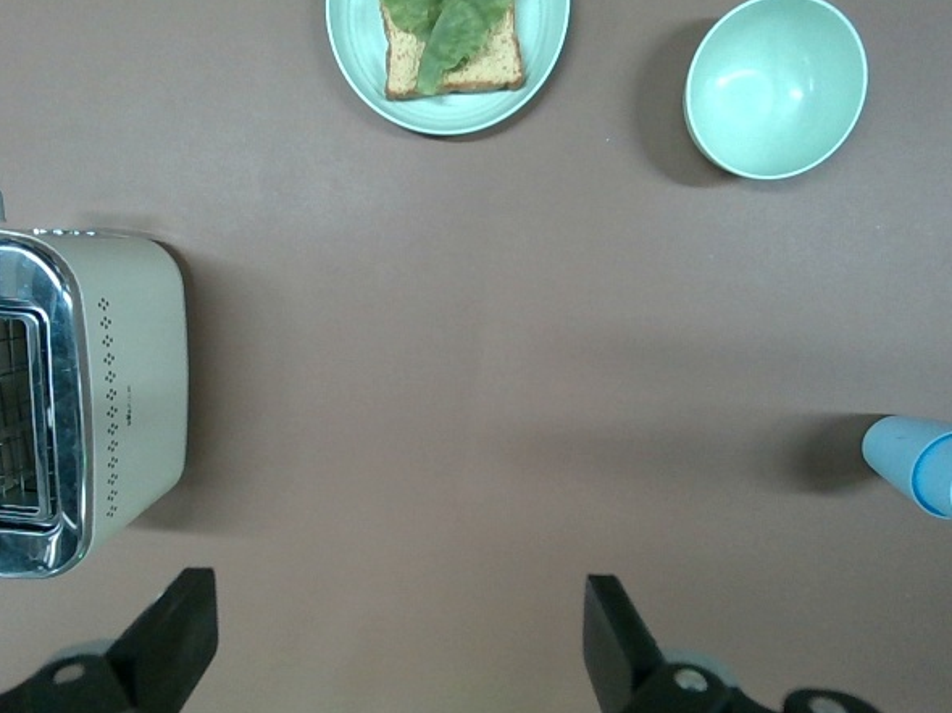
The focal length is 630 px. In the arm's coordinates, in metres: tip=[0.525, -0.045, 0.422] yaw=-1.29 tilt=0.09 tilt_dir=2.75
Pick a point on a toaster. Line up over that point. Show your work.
Toaster: at (60, 323)
Spot straight below the gripper: (454, 367)
Offset right in the picture ≈ -0.259 m
Offset up in the picture ≈ 0.060 m
Picture right, in the arm's axes = (cos(yaw), sin(yaw)) = (cos(-1.29), sin(-1.29)) = (0.277, -0.961)
Picture up, in the arm's axes = (-sin(yaw), cos(yaw)) = (0.961, 0.277)
Move = offset right × picture right + offset up × picture up = -0.259 × (0.277, -0.961) + 0.060 × (0.961, 0.277) = (-0.014, 0.266) m
New position = tip + move = (0.525, -0.045) + (-0.014, 0.266) = (0.511, 0.221) m
Distance to move = √((-0.014)² + 0.266²) = 0.266 m
Lined up before the move (within 0.02 m)? 0.266 ≥ 0.02, so no
